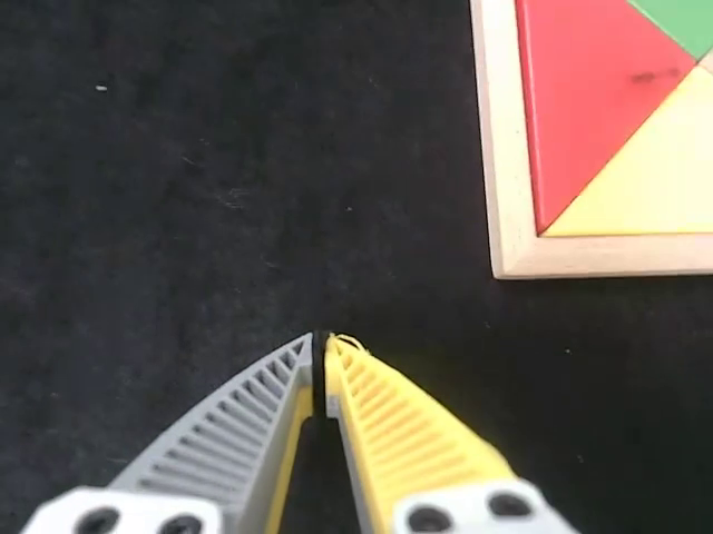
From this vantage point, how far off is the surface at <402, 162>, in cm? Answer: The depth is 14.6 cm.
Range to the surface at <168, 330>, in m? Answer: 0.138 m.
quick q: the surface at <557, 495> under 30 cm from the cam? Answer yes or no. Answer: yes
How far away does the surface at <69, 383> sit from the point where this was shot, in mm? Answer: It's 136 mm away.
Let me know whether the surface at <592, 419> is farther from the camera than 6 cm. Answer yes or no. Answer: yes
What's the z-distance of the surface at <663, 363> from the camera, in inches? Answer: The camera is 5.5 in from the surface at <663, 363>.
